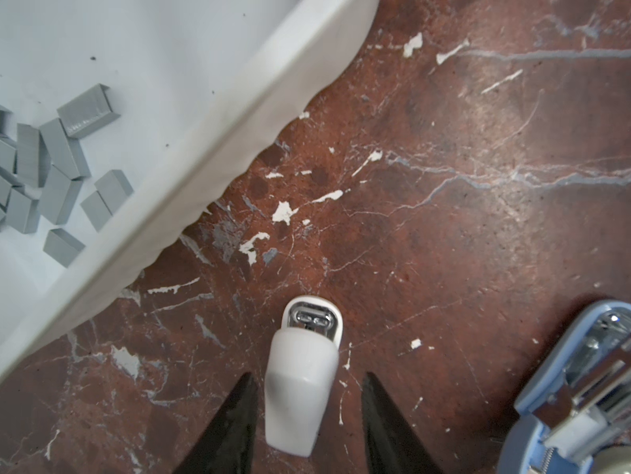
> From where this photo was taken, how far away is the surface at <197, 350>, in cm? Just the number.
14.2
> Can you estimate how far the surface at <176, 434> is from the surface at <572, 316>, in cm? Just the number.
20.7
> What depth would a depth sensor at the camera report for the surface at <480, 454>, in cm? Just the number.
12.9
